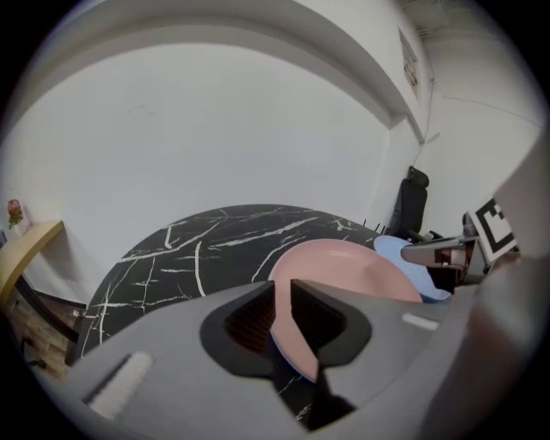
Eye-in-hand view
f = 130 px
Out of pixel [232, 280] and pixel [162, 223], which one is the farther away?
=> pixel [162, 223]
depth of pixel [277, 210]
Measure in inches.
=> 19.1
How much further away from here is pixel [357, 130] than pixel [252, 130]? Measure in inches.
=> 6.3
Pixel [321, 126] and pixel [204, 116]: which one is nearer to the camera?
=> pixel [204, 116]
